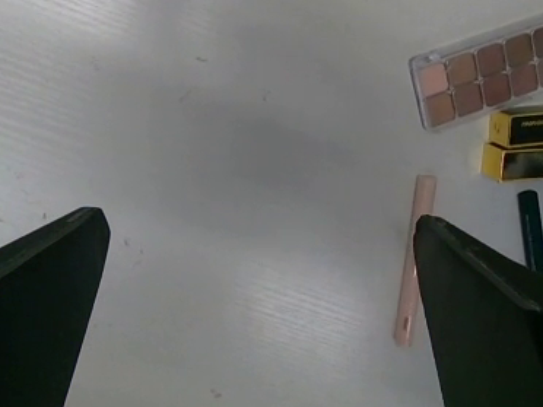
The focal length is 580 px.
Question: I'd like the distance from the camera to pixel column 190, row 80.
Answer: It's roughly 34.0 cm from the lens.

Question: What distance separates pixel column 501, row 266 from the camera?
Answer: About 10.5 cm.

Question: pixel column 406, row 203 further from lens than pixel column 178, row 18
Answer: Yes.

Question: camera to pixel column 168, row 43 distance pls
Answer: Close to 33.0 cm.

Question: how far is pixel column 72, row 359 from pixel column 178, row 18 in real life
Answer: About 24.2 cm, straight-line.

